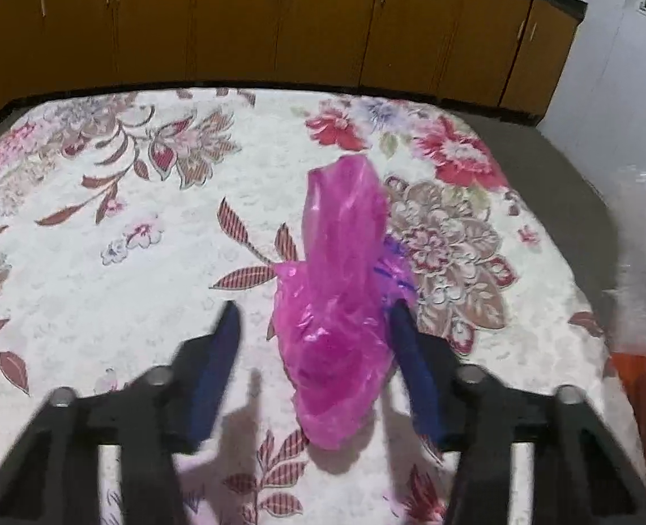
Camera-to-spot at pixel (336, 216) range?
Answer:
Approximately 4.0 inches
Say which is more distant from the camera: the spot at pixel (42, 166) or the spot at pixel (179, 83).
Answer:
The spot at pixel (179, 83)
Is the spot at pixel (569, 106) or the spot at pixel (196, 358) the nearer one?
Answer:
The spot at pixel (196, 358)
what is distance of the spot at pixel (457, 401) to the camera
Answer:
Approximately 2.9 inches
Estimate the camera's range to the spot at pixel (466, 67).
Answer:
Approximately 55.1 inches
